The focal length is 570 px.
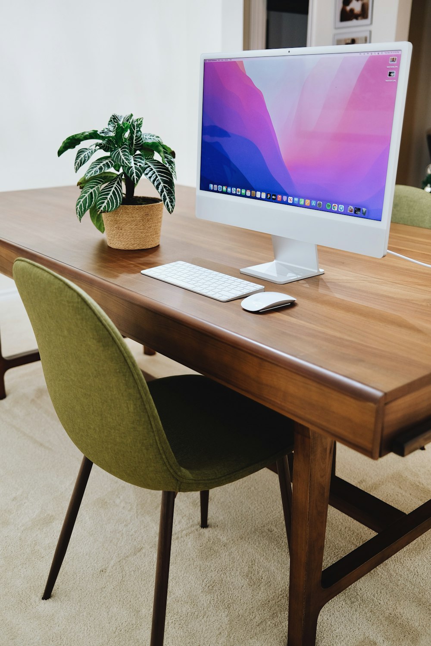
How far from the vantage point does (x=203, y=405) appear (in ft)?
4.43

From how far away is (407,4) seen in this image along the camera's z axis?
11.5 ft

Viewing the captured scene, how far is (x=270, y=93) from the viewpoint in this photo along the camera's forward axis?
1.25 metres

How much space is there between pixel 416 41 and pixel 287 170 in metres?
3.78

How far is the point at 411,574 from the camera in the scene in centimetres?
145

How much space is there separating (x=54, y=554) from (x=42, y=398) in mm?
1052

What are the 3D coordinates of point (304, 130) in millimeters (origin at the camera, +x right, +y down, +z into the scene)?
(187, -402, 1197)

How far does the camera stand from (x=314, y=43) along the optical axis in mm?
3814

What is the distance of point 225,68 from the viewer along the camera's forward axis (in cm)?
135

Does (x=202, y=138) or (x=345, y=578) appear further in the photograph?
(x=202, y=138)

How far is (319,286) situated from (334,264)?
0.21m

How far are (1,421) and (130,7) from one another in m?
2.85

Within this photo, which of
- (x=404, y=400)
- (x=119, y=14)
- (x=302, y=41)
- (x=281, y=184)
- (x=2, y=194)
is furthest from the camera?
(x=302, y=41)

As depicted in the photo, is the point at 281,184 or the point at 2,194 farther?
the point at 2,194

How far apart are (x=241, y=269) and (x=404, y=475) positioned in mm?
953

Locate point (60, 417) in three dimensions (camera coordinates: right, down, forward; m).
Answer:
(-0.32, 0.19, 1.18)

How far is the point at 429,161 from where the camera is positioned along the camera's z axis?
14.8ft

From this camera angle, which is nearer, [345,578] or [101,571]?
[345,578]

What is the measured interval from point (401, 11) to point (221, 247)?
2747 millimetres

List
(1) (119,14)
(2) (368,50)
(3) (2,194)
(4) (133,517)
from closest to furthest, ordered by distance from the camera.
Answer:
(2) (368,50) < (4) (133,517) < (3) (2,194) < (1) (119,14)

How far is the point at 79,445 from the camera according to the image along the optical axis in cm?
115

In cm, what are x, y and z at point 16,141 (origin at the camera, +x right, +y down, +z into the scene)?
(-119, -108, 342)

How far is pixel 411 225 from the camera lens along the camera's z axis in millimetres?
1954
